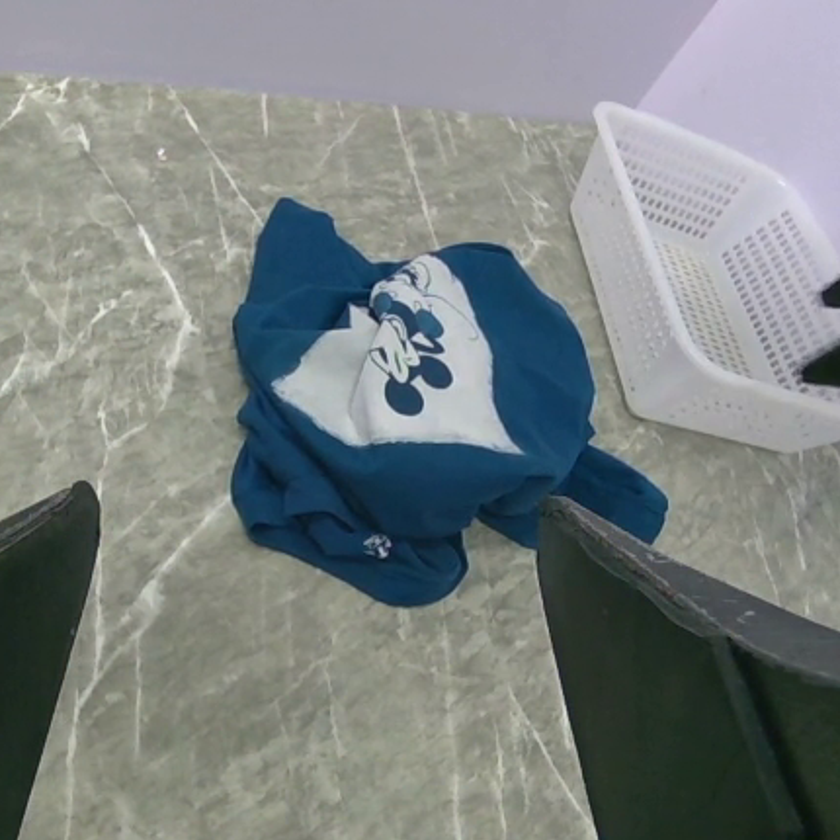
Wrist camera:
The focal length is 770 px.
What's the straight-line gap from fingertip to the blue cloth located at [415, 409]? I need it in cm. 31.0 centimetres
